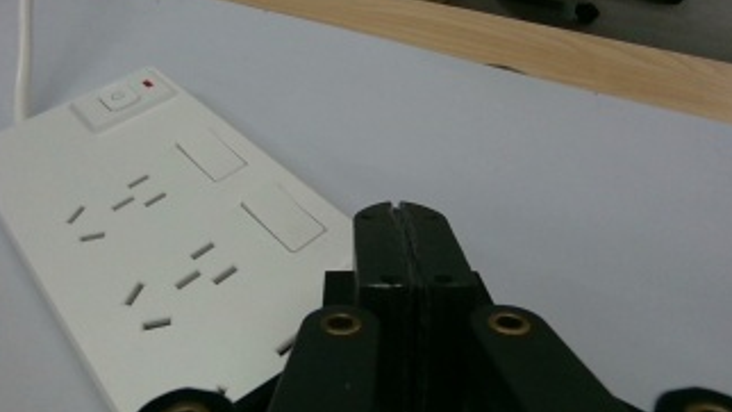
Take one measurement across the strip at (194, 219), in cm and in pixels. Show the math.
Actual size ≈ 8.4 cm
Endpoints: (50, 304), (283, 167)
Size in pixels = sqrt((283 - 50)^2 + (304 - 167)^2) = 270 px
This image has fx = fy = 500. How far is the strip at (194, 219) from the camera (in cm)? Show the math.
Depth = focal length * actual size / size in pixels = 500 * 8.4 / 270 = 15.6 cm
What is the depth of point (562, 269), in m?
0.174
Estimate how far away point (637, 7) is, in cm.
157.4
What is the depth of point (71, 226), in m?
0.164
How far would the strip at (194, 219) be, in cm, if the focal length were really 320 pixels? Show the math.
Depth = focal length * actual size / size in pixels = 320 * 8.4 / 270 = 10.0 cm
